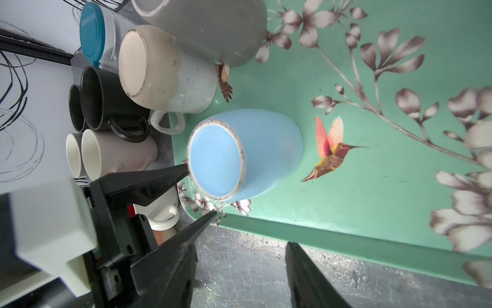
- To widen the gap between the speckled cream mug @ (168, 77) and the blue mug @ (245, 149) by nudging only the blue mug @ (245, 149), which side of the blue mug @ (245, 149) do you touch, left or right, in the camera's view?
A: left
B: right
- A
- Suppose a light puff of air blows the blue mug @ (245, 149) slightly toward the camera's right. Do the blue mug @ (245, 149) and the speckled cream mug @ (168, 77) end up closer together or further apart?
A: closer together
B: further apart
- B
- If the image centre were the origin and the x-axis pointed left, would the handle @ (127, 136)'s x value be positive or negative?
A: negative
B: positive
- B
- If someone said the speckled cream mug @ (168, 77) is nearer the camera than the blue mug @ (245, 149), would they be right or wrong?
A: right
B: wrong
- B
